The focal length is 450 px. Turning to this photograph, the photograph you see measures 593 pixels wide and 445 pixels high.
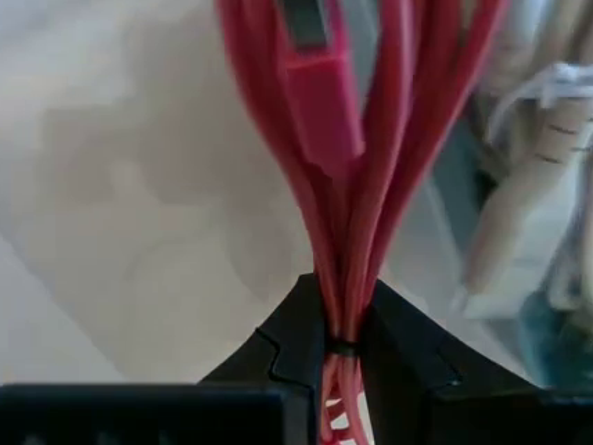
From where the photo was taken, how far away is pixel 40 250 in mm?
158

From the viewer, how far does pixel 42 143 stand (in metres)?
0.147

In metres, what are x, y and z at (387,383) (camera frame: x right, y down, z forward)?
(0.015, 0.027, 0.074)

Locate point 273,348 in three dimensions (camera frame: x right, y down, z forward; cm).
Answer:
(-0.3, 1.9, 6.9)

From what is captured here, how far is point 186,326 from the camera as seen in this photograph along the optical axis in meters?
0.184

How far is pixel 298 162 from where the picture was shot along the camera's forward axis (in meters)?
0.081

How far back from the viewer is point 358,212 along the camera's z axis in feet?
0.269

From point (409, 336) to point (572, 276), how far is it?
94mm

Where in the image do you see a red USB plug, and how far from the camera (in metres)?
(319, 89), 0.066 metres

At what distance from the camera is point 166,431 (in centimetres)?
3.6

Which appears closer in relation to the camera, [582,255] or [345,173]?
[345,173]

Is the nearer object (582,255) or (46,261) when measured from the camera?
(582,255)

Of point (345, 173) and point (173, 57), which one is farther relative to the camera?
point (173, 57)

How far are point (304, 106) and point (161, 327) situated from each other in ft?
0.457

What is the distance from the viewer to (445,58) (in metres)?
0.076

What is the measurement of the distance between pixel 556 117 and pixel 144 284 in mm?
146

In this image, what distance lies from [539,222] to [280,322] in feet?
0.215

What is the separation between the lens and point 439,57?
0.076 m

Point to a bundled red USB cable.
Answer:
[331, 172]
